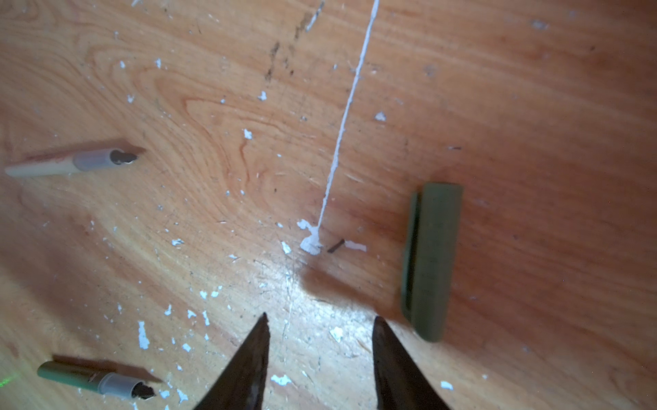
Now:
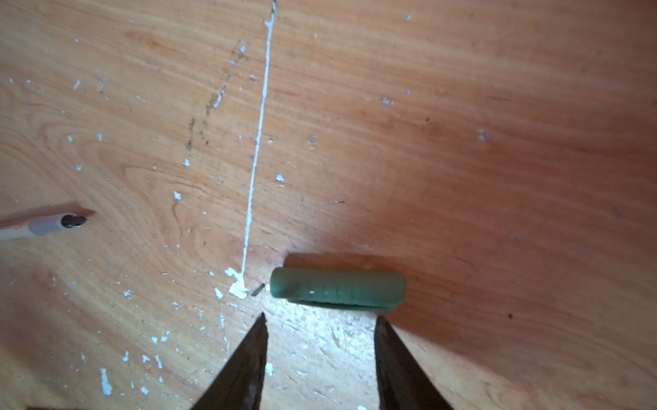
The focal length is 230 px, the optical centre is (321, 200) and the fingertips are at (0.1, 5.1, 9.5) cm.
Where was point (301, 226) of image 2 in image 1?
[400, 174]
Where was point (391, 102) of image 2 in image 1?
[544, 26]
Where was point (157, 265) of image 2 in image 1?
[215, 212]
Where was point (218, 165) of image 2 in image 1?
[302, 99]
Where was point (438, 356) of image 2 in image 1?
[556, 334]
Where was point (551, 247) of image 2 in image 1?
out of view
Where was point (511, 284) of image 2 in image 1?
out of view
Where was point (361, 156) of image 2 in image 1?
[492, 94]
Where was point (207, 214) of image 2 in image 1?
[283, 157]
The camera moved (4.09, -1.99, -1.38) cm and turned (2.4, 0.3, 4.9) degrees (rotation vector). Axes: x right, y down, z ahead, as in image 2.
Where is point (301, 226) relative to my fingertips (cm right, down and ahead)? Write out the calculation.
Match in image 1: (400, 174)
Lens distortion: small
With the camera's turn undone = (400, 174) rotated by (-2.4, -0.3, -4.9) degrees = (396, 177)
Parallax in x = 396 - 301 = 95 px
Pixels from centre = 396 - 321 = 75 px
Depth = (focal length · move right - pixels from centre · move ahead) / parallax = (230 · 4.09 - 75 · (-1.38)) / 95 = (940.7 - (-103.5)) / 95 = 1044.2 / 95 = 11.0 cm
Right of the camera = (x - centre x) · depth / focal length = (301 - 321) · 11.0 / 230 = -1.0 cm
Down from the camera = (y - centre y) · depth / focal length = (226 - 200) · 11.0 / 230 = 1.2 cm
From the fingertips = (right, down, depth) - fingertips = (-1.0, 1.2, 11.0) - (0.1, 5.1, 9.5) = (-1.1, -3.9, 1.5) cm
Would closing now pinch that exact spot? no
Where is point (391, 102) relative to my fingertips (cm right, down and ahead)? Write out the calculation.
Match in image 1: (544, 26)
Lens distortion: small
With the camera's turn undone = (544, 26) rotated by (-2.4, -0.3, -4.9) degrees = (520, 24)
Parallax in x = 520 - 391 = 129 px
Pixels from centre = 520 - 321 = 199 px
Depth = (focal length · move right - pixels from centre · move ahead) / parallax = (230 · 4.09 - 199 · (-1.38)) / 129 = (940.7 - (-274.62)) / 129 = 1215.32 / 129 = 9.4 cm
Right of the camera ≈ 2.9 cm
Down from the camera ≈ -3.7 cm
From the fingertips = (right, down, depth) - fingertips = (2.9, -3.7, 9.4) - (0.1, 5.1, 9.5) = (2.8, -8.8, -0.1) cm
Would closing now pinch that exact spot? no
